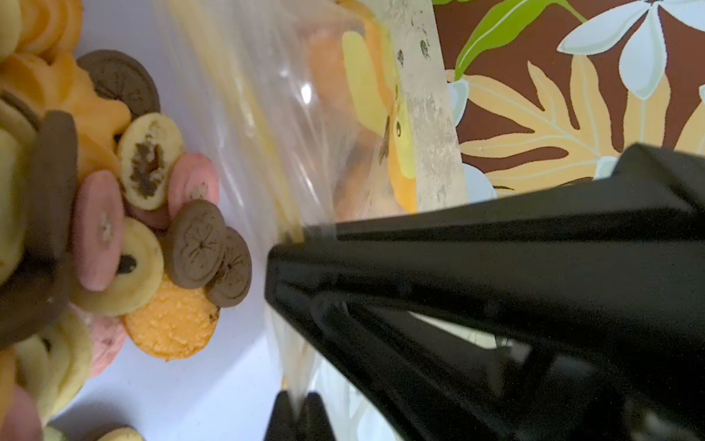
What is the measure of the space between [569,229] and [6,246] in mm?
107

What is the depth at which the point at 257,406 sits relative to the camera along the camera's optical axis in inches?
7.09

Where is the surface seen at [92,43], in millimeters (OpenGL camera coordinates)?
(-86, 55, -118)

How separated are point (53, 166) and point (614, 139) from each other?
505mm

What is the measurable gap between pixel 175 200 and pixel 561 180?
468 mm

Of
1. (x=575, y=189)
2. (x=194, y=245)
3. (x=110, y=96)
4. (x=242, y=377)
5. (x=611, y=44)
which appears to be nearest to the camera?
(x=575, y=189)

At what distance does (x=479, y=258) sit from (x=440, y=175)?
34.1 cm

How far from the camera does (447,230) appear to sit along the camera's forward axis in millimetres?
85

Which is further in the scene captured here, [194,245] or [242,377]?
[242,377]

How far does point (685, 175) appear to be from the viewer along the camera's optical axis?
9.1cm

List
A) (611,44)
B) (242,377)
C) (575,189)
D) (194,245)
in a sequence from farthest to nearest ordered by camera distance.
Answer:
(611,44)
(242,377)
(194,245)
(575,189)

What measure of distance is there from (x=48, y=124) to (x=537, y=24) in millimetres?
478

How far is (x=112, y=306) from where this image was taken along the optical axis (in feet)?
0.36

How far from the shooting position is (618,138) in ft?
1.47

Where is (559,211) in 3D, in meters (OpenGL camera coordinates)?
(0.038, 0.002, -0.082)

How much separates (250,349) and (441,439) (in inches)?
4.40

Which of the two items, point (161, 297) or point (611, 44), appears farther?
point (611, 44)

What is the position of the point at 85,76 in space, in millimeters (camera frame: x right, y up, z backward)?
(-77, 39, -103)

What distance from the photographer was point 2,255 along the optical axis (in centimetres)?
6.8

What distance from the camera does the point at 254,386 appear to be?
0.18 m

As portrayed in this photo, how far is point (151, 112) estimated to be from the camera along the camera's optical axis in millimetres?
125

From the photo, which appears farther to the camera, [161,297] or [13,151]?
[161,297]

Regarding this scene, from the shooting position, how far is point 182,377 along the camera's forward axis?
0.15 m
